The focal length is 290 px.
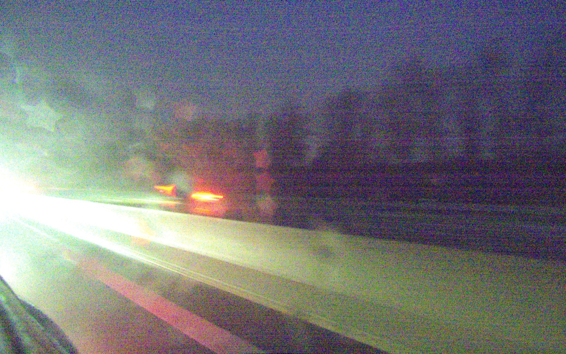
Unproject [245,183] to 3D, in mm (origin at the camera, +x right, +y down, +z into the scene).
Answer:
(-6049, 1244, 53353)

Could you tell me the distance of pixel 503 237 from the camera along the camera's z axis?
1174cm

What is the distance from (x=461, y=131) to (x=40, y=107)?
4814cm

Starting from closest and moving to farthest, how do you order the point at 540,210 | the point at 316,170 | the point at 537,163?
the point at 540,210 < the point at 537,163 < the point at 316,170

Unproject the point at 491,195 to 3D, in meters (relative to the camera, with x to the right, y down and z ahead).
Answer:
(19.37, 1.72, 26.76)

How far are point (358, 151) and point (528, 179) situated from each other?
1820 centimetres

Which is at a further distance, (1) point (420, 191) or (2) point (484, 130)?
(2) point (484, 130)

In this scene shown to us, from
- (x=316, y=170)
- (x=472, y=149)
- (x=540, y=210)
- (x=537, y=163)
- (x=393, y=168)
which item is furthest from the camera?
(x=316, y=170)

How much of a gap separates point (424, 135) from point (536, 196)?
1594 centimetres

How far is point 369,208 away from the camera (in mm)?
31170

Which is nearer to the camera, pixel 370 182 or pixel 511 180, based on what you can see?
pixel 511 180

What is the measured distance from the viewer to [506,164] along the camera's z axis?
2814cm

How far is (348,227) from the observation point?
1434 cm

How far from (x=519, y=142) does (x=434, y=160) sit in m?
8.12

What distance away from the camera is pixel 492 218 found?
23.7 meters

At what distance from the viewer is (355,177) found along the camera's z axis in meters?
39.0

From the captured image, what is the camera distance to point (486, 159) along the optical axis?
103 feet

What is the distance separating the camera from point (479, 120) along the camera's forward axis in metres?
33.5

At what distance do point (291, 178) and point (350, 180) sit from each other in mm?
10593

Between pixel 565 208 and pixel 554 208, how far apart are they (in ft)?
1.81

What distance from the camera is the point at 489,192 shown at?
2718cm

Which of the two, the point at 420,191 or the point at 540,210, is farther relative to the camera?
the point at 420,191

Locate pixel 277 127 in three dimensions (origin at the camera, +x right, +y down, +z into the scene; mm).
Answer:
(-182, -7557, 46871)
